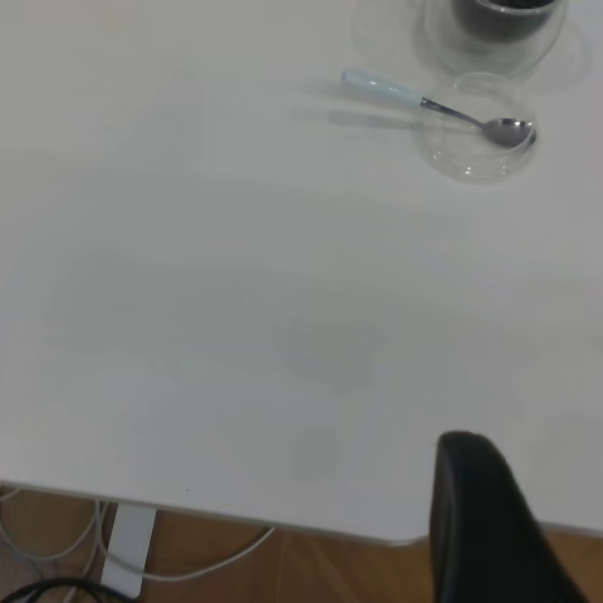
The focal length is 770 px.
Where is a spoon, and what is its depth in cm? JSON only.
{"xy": [508, 132], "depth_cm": 57.2}
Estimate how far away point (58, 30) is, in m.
0.603
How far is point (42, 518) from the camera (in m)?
1.368
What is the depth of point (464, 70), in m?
0.597
